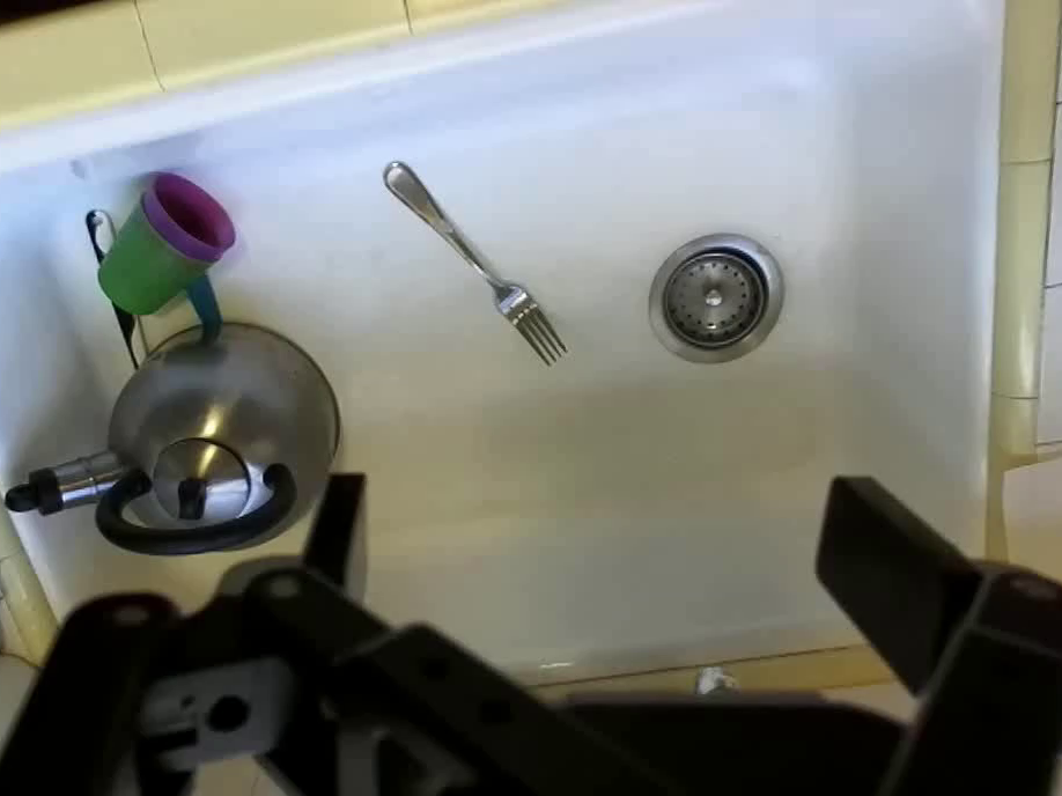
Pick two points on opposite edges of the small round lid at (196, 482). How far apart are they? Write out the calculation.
Actual size ≈ 7.7 cm
Edges: (152, 482), (250, 482)
Size in pixels = 250 - 152 = 98 px
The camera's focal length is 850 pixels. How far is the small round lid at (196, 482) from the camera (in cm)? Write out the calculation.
Depth = focal length × actual size / size in pixels = 850 × 7.7 / 98 = 66.8 cm
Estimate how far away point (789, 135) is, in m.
0.644
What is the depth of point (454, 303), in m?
0.725
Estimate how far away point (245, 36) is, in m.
0.501
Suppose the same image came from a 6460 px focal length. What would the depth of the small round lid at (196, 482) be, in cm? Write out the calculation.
Depth = focal length × actual size / size in pixels = 6460 × 7.7 / 98 = 507.6 cm
